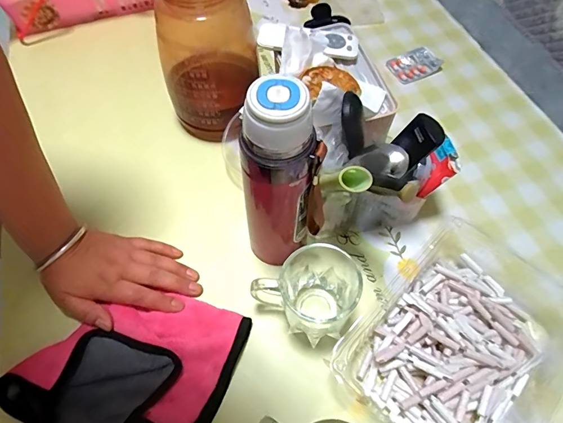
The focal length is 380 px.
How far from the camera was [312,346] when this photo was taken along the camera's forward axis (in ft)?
1.31

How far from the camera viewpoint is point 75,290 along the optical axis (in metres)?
0.39

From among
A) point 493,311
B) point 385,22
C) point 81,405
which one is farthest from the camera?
point 385,22

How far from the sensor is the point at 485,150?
1.775ft

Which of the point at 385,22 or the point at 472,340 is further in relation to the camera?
the point at 385,22

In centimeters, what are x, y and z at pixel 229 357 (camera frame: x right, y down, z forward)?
(-5.2, 14.6, 38.2)

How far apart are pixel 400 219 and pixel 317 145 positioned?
22.0 centimetres

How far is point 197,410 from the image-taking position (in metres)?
0.36

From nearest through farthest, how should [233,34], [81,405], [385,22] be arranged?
[81,405] < [233,34] < [385,22]

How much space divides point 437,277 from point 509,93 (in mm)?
360

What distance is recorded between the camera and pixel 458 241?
445mm

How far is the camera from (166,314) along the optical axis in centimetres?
41.0

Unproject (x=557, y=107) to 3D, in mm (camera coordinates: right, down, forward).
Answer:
(679, -256, 939)

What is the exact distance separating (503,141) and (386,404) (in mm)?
401

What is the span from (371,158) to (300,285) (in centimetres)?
15.7

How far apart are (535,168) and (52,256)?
612 mm

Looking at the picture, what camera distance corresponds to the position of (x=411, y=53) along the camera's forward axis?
24.90 inches

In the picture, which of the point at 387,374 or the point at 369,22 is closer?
the point at 387,374

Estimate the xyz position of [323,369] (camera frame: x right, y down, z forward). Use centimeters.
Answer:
(4.3, 16.2, 39.2)

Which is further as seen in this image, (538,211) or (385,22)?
(385,22)

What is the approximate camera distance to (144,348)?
0.38m

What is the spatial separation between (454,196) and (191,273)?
354 mm

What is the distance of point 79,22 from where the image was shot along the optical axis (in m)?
0.67
